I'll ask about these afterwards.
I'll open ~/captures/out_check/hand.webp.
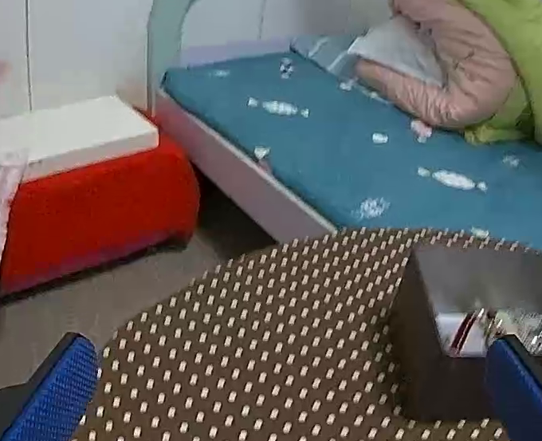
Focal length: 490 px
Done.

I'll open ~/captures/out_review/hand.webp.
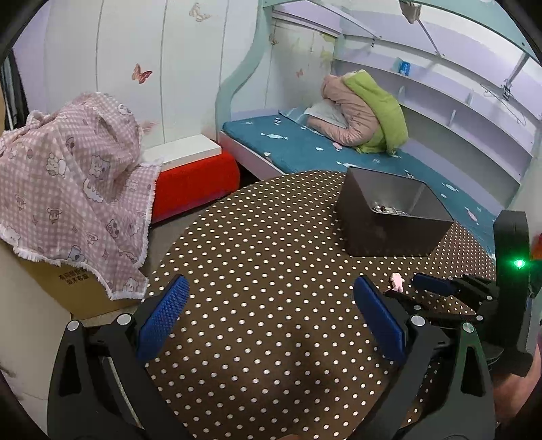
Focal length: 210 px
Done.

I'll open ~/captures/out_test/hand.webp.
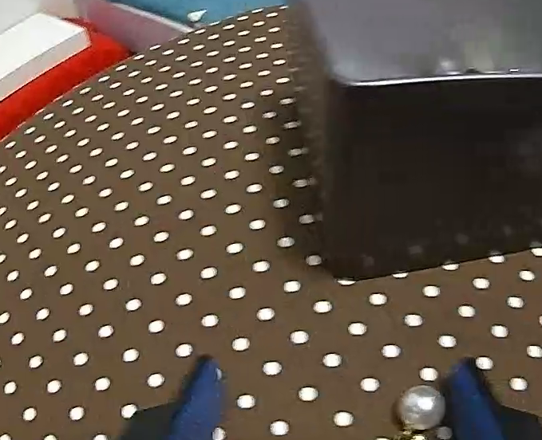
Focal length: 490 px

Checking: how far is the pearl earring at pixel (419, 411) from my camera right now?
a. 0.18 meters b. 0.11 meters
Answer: b
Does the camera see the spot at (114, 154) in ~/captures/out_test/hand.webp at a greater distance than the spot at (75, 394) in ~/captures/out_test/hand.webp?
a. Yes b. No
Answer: a
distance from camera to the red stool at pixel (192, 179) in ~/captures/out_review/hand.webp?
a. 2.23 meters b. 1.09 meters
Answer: b
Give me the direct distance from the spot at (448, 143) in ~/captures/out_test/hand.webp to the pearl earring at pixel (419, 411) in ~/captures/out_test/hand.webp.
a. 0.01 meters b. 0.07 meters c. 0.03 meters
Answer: b
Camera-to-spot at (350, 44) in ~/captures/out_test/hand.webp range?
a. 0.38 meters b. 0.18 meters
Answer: b
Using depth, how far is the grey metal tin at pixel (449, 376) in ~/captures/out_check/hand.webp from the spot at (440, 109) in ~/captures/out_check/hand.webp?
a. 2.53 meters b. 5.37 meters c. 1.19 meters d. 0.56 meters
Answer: c
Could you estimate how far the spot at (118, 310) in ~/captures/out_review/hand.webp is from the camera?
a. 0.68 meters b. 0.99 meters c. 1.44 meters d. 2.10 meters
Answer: a
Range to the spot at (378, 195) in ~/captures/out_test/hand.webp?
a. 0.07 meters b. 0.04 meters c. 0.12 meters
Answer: c
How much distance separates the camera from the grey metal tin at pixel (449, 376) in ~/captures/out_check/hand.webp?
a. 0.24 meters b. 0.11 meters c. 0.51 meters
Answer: a
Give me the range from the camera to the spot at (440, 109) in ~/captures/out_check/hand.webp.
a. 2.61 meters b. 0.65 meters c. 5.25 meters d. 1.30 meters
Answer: d
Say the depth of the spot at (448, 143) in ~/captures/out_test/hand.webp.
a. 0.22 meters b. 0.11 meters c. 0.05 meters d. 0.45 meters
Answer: b
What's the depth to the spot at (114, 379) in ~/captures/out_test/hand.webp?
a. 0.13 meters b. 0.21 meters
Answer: a
